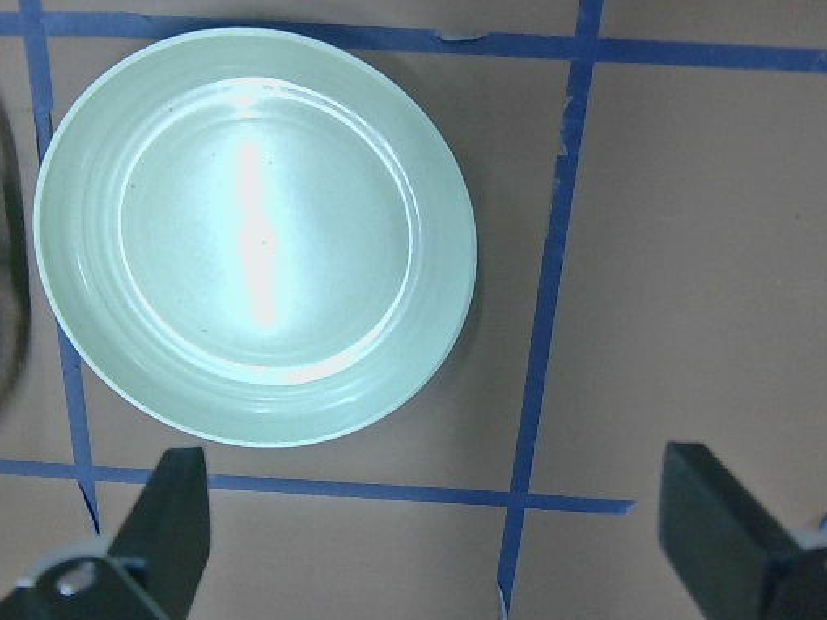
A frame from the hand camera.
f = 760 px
[request] How far do you have to raise or lower the gripper, in its own frame, to point straight at the plate at (256, 237)?
[reply] 1.7 cm up
[request] Could you tell me how far to the left or right the plate at (256, 237) is from the fingers?
[reply] 7.3 cm left
[request] How deep is the plate at (256, 237) relative to the fingertips, in the gripper's pointing direction?
[reply] 20.1 cm
